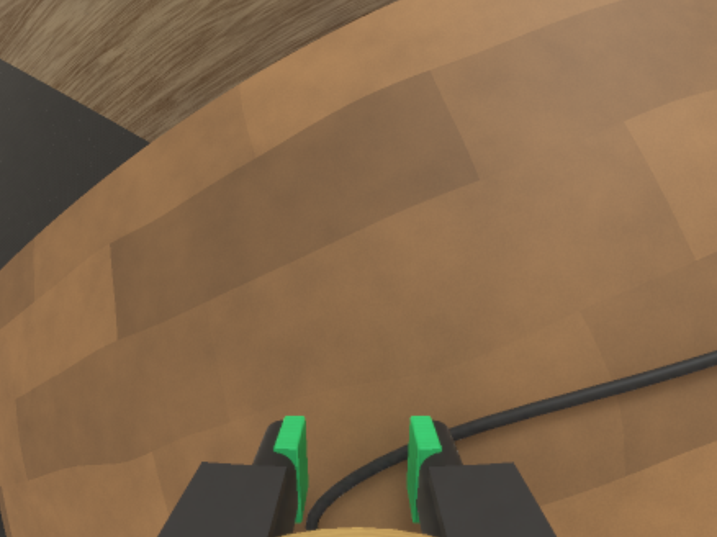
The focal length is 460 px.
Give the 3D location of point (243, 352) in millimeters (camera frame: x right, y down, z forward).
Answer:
(-47, 34, 183)

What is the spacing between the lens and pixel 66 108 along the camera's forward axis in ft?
6.271

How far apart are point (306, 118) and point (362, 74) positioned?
0.104 ft

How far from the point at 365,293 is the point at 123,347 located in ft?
0.434

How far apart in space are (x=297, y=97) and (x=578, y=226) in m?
0.134

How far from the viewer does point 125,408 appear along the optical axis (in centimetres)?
20.2

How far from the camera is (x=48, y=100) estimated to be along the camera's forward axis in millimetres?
2038

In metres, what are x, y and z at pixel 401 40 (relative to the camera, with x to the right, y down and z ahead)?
(0.020, -0.102, 0.189)

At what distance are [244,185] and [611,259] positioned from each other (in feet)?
0.503

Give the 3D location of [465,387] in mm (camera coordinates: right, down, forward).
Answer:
(36, 40, 148)

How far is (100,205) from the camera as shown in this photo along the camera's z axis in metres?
0.242

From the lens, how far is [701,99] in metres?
0.136

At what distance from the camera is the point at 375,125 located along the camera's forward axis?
0.601 feet

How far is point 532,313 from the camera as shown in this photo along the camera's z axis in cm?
14.5

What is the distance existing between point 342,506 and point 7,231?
8.355 ft

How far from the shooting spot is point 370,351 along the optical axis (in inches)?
6.42

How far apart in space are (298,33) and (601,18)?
475 mm

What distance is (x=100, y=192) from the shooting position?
0.245 meters

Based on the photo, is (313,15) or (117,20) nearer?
(117,20)
